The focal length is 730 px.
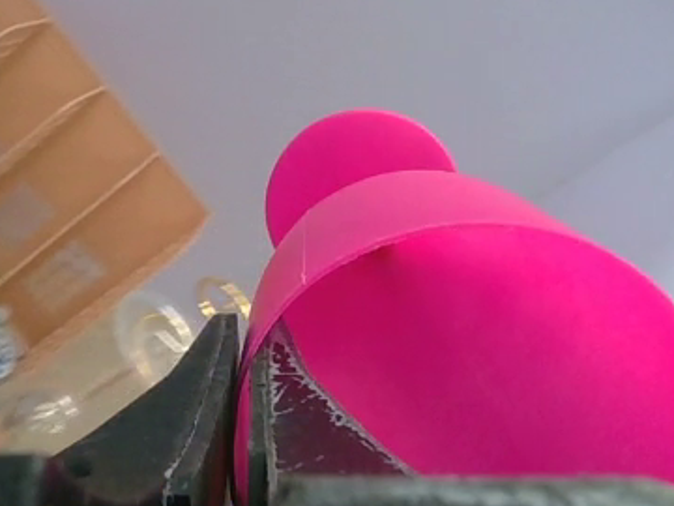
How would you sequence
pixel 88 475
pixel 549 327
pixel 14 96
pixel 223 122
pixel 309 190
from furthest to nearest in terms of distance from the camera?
pixel 223 122, pixel 14 96, pixel 309 190, pixel 549 327, pixel 88 475

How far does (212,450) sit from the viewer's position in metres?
0.09

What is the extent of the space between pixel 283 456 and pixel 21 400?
0.41 m

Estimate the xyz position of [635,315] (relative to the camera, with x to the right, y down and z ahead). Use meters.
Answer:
(0.059, 0.012, 0.150)

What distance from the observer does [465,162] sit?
102.7 cm

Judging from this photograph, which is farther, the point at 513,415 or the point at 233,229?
the point at 233,229

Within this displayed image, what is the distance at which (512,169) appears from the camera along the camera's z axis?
1.07 m

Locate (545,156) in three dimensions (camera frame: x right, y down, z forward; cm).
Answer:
(30.0, -14.0, 106.5)

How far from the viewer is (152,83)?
796 mm

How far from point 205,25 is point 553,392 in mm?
679

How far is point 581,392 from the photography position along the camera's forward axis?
6.58 inches

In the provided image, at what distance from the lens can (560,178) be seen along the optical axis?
111.0cm

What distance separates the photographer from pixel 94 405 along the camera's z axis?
427 millimetres

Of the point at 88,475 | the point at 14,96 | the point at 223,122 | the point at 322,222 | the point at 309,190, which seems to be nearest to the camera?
the point at 88,475

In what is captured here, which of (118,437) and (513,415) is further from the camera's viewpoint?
(513,415)

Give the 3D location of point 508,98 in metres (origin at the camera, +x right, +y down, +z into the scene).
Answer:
(0.223, -0.203, 0.959)

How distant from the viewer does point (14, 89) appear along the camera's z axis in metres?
0.68

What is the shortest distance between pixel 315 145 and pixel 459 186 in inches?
4.78

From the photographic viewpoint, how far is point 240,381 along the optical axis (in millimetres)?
121

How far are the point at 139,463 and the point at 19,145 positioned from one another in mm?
632

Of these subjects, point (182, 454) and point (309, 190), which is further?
point (309, 190)

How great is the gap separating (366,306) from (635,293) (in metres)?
0.07

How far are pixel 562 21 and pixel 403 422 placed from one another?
32.10 inches
